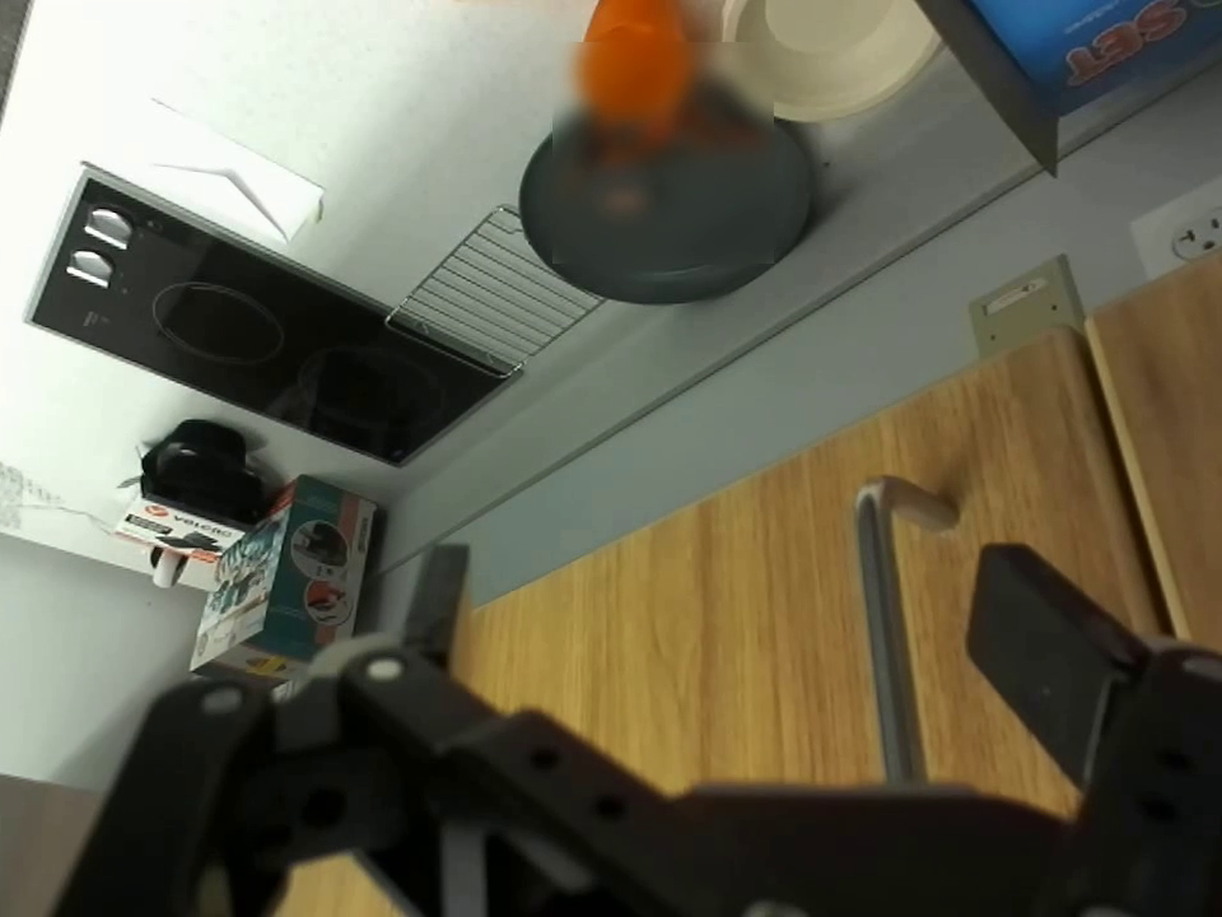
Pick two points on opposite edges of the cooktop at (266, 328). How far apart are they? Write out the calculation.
Physical span: about 50.4 cm
Opposite edges: (57, 243), (469, 411)
Span in the image = sqrt((469 - 57)^2 + (411 - 243)^2) = 445 px
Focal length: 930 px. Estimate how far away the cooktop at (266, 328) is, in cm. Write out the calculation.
Depth = focal length * physical span / span in the image = 930 * 50.4 / 445 = 105.3 cm
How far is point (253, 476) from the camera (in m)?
1.35
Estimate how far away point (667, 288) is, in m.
0.95
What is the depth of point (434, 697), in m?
0.11
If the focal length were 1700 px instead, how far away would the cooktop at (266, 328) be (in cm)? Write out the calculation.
Depth = focal length * physical span / span in the image = 1700 * 50.4 / 445 = 192.5 cm
